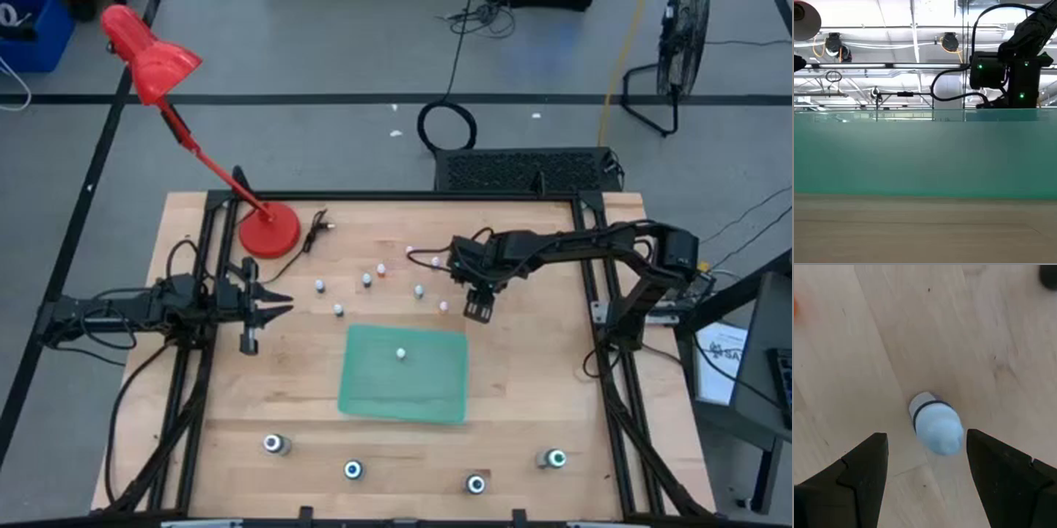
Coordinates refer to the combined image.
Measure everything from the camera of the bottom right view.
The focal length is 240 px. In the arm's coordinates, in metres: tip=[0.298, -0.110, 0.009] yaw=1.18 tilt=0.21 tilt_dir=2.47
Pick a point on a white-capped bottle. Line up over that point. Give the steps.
White-capped bottle: pixel (936, 423)
Spot straight below the gripper: (928, 438)
Error right in the picture ≈ -0.001 m
Error up in the picture ≈ 0.014 m
Picture right, in the arm's axes = (cos(yaw), sin(yaw)) = (cos(1.18), sin(1.18)) = (0.381, 0.925)
Picture up, in the arm's axes = (-sin(yaw), cos(yaw)) = (-0.925, 0.381)
Move = error right × picture right + error up × picture up = -0.001 × (0.381, 0.925) + 0.014 × (-0.925, 0.381) = (-0.013, 0.004) m
Target = tip + move = (0.298, -0.110) + (-0.013, 0.004) = (0.285, -0.106) m
Distance to move = √((-0.013)² + 0.004²) = 0.014 m
Lined up before moving (within 0.02 m)? 0.014 < 0.02, so yes
